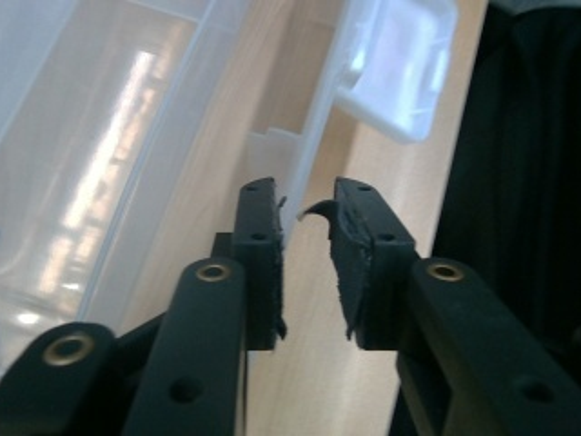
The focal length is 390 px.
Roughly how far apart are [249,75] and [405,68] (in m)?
0.102

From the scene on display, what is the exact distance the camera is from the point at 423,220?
0.745 ft

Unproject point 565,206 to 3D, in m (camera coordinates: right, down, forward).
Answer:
(0.150, -0.006, 0.219)

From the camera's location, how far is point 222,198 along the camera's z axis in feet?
0.722

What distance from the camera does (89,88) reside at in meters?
0.226

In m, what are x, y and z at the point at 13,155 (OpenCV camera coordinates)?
(-0.158, -0.036, 0.215)

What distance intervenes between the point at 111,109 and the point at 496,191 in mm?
236

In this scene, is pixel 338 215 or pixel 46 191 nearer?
pixel 338 215

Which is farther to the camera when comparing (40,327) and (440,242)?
(440,242)

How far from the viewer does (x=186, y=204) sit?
218mm

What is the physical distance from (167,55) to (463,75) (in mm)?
182

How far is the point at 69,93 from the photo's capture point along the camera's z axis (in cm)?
22.5

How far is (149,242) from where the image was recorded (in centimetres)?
21.2

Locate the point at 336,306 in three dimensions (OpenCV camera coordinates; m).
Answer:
(0.025, 0.048, 0.214)

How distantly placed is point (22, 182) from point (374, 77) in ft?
0.641

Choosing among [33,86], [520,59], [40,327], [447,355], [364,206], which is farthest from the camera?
[520,59]

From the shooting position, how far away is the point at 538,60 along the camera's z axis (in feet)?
0.886

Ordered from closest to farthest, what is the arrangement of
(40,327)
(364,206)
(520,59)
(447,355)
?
(447,355) → (364,206) → (40,327) → (520,59)

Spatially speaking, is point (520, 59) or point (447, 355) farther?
point (520, 59)

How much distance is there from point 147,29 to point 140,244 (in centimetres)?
13.2

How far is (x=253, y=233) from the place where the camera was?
83mm

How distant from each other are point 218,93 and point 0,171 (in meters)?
0.131

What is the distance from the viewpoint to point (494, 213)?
0.797 ft
